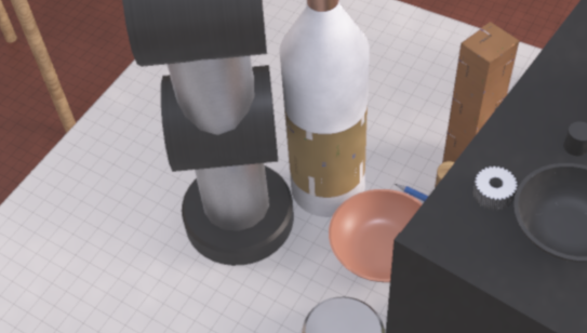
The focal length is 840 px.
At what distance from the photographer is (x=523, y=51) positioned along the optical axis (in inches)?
44.49

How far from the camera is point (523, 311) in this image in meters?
0.575

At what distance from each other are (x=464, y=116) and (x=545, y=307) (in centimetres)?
38.0

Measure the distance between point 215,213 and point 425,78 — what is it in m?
0.360

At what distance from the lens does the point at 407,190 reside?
99.6cm

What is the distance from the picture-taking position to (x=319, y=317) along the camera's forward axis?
872mm

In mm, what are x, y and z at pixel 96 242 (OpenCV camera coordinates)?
(-232, 90, 981)

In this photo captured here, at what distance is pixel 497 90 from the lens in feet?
2.934

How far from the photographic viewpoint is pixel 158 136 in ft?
3.520

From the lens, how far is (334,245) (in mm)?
933

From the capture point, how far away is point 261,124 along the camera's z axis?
0.796 metres

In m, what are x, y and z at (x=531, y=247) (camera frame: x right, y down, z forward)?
(0.168, 0.057, 0.605)
